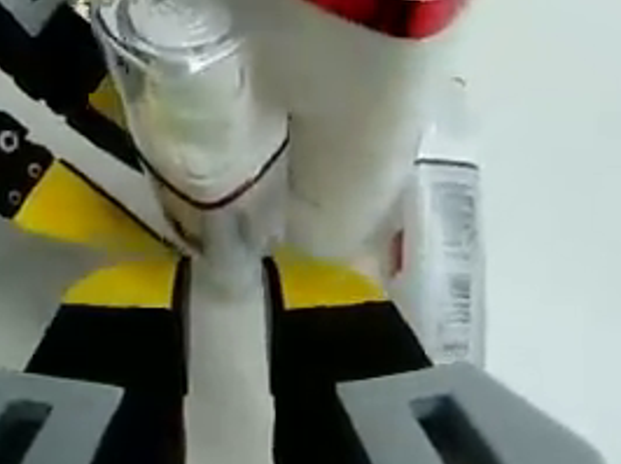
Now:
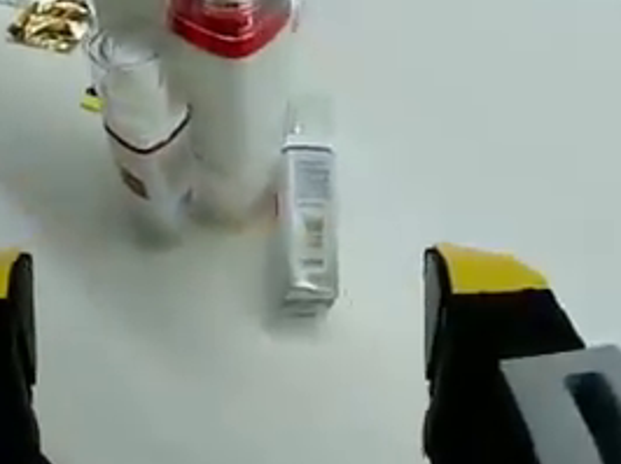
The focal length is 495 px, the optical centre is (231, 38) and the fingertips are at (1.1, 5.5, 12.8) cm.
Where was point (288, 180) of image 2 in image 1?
[420, 212]
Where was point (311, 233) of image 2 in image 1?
[457, 301]
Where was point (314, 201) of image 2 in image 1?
[459, 250]
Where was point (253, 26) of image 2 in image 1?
out of view
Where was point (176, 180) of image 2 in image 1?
[259, 240]
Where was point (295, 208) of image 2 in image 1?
[433, 260]
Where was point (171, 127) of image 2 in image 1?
[256, 162]
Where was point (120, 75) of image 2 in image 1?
[163, 71]
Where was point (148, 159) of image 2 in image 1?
[213, 216]
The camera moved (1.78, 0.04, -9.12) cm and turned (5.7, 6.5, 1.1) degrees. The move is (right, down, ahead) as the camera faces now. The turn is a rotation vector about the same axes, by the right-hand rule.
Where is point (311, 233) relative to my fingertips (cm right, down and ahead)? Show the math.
In image 1: (457, 301)
Lens distortion: too large to triangulate
Depth by eye ≈ 20.6 cm
Right of the camera ≈ 3.6 cm
Down from the camera ≈ 8.7 cm
From the fingertips = (right, down, depth) − fingertips = (3.6, 8.7, 20.6) − (1.1, 5.5, 12.8) = (2.5, 3.2, 7.8) cm
Between the fingers? no
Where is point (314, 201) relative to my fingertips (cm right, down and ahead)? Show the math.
In image 1: (459, 250)
Lens distortion: too large to triangulate
Depth by eye ≈ 22.0 cm
Right of the camera ≈ 3.9 cm
Down from the camera ≈ 7.6 cm
From the fingertips = (right, down, depth) − fingertips = (3.9, 7.6, 22.0) − (1.1, 5.5, 12.8) = (2.8, 2.1, 9.2) cm
Between the fingers? no
